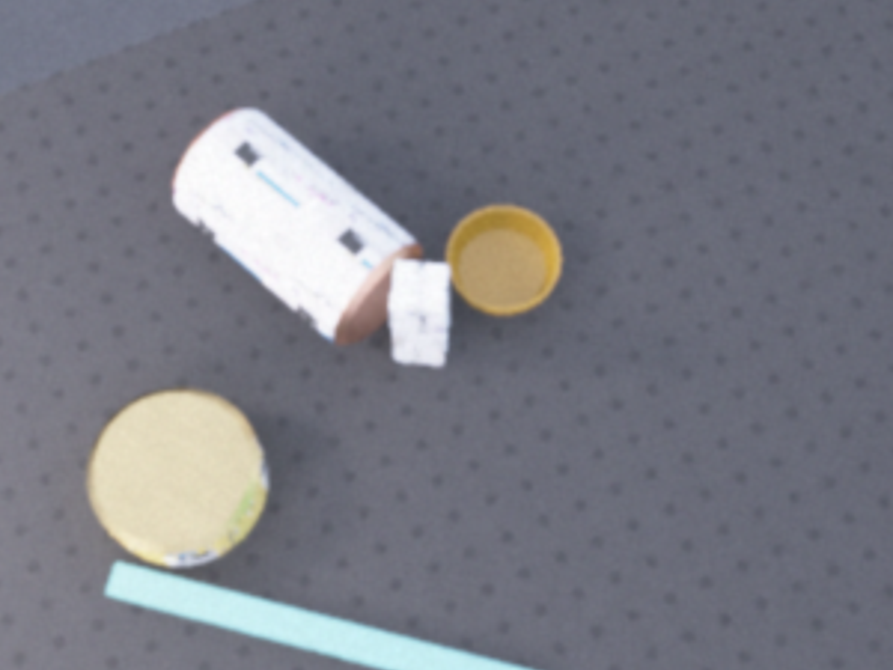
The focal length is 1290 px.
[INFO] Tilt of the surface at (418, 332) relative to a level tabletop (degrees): 90
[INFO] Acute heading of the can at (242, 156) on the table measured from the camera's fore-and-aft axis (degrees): 49
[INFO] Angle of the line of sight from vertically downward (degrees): 21
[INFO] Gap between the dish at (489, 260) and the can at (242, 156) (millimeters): 15
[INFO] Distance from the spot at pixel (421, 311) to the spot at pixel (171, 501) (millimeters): 153
